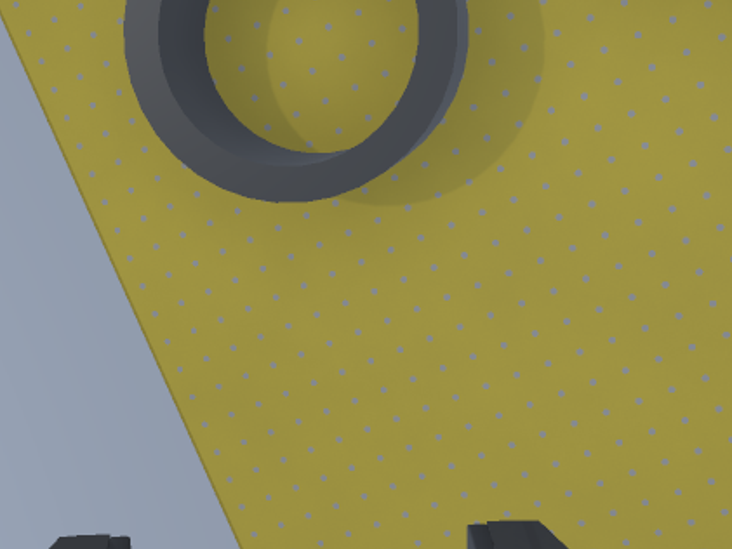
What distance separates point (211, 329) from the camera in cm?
39.8

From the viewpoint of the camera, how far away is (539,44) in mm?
365

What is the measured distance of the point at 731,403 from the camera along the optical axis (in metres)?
0.38

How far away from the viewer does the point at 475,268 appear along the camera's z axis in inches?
14.98

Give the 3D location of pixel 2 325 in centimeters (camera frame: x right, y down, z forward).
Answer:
(-23.8, 3.4, 74.4)

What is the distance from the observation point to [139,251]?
0.40 metres

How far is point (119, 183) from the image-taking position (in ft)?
1.29

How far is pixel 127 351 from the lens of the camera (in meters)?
0.91

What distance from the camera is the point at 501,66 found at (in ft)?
1.21

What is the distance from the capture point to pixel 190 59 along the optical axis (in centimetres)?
36.3
